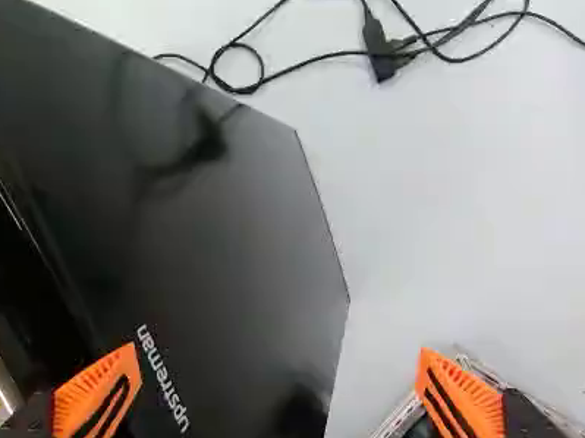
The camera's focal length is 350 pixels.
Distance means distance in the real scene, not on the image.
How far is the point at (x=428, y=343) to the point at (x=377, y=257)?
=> About 269 mm
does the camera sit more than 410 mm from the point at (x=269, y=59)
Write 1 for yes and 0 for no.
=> 1
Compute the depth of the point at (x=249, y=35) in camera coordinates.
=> About 910 mm
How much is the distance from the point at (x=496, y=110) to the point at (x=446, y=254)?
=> About 326 mm
